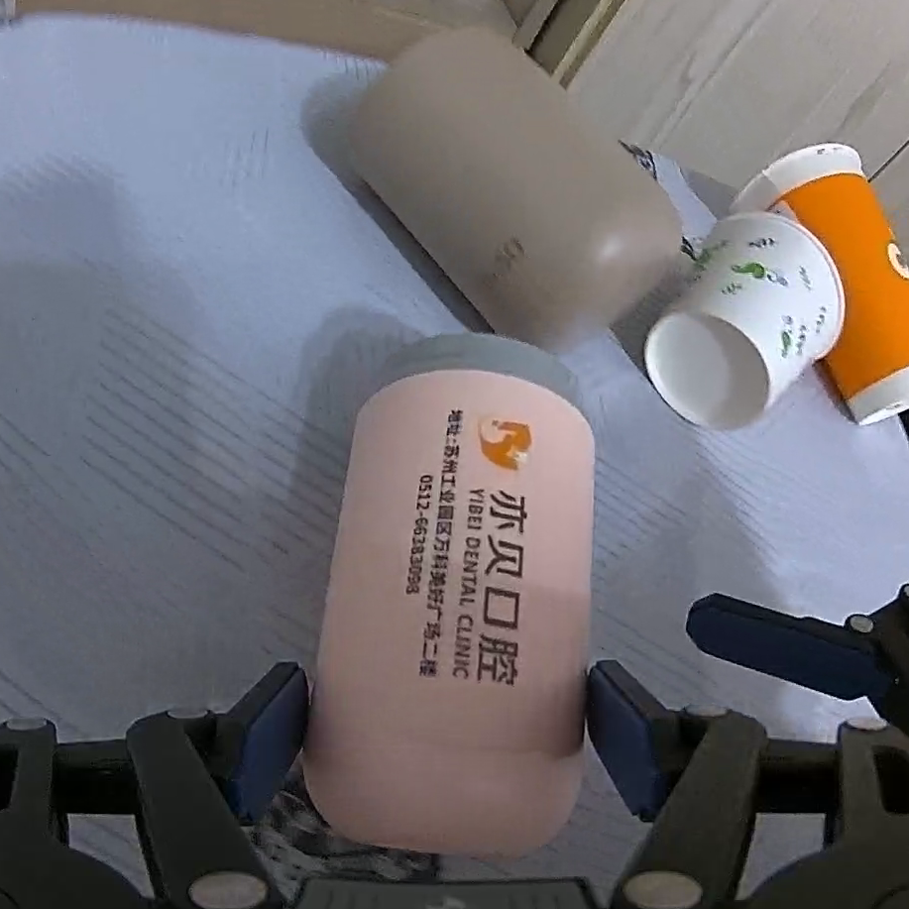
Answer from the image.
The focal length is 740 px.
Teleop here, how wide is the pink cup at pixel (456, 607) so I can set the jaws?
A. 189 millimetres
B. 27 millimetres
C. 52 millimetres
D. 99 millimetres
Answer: C. 52 millimetres
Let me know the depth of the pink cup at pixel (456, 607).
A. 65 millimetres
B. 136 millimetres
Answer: B. 136 millimetres
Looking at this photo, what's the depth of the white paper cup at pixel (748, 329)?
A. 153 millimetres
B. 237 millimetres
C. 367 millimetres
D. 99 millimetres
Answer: B. 237 millimetres
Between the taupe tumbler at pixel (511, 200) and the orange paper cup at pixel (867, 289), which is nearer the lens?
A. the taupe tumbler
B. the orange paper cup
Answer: A. the taupe tumbler
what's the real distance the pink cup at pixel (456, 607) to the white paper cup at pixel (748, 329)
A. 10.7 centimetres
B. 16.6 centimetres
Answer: B. 16.6 centimetres
